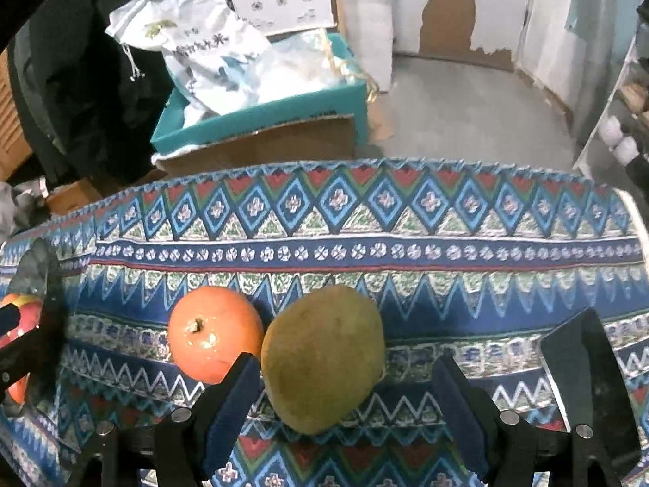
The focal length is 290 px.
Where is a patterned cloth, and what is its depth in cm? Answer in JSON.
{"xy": [473, 259], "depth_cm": 20.0}
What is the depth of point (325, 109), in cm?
36.2
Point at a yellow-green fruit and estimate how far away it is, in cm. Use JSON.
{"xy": [324, 349], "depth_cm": 12.8}
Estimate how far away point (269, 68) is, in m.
0.341
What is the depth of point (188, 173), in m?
0.412
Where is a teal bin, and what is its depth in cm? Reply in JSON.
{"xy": [345, 100], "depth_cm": 35.3}
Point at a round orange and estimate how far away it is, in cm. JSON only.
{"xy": [213, 323], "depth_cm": 14.5}
